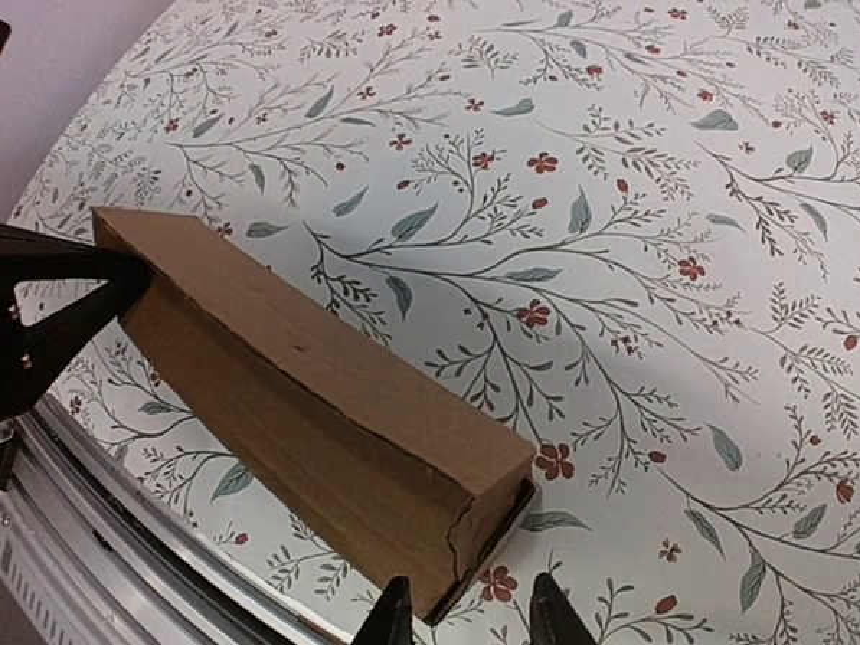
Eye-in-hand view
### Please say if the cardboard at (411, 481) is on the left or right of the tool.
I'd say left.

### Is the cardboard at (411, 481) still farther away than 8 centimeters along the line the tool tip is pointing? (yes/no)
no

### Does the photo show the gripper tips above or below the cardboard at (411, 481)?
In the photo, the gripper tips are below the cardboard at (411, 481).

